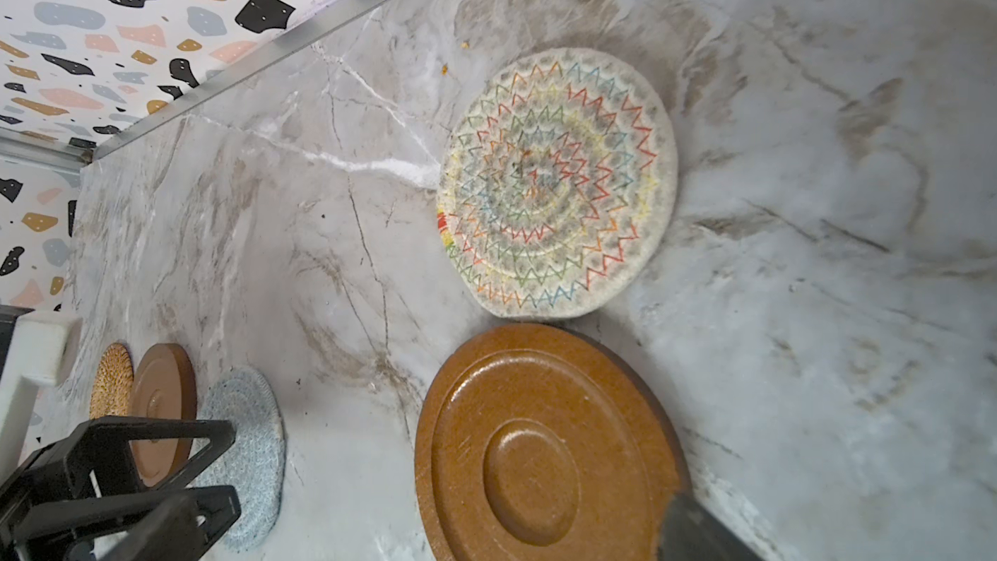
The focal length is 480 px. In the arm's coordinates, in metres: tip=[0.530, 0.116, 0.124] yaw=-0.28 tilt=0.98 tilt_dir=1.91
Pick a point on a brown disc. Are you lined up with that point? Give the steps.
Brown disc: at (538, 483)
Going straight down, the gripper lands at: (603, 464)
Gap right in the image ≈ -0.028 m
Gap up in the image ≈ -0.009 m
Image right, in the arm's axes = (cos(yaw), sin(yaw)) = (cos(-0.28), sin(-0.28)) = (0.961, -0.276)
Image up, in the arm's axes = (-sin(yaw), cos(yaw)) = (0.276, 0.961)
Move = gap right × image right + gap up × image up = -0.028 × (0.961, -0.276) + (-0.009) × (0.276, 0.961) = (-0.029, -0.001) m
Goal = tip + move = (0.530, 0.116) + (-0.029, -0.001) = (0.501, 0.115) m
Distance to move = √((-0.029)² + (-0.001)²) = 0.029 m
Lined up (within 0.02 m)? 0.029 ≥ 0.02, so no
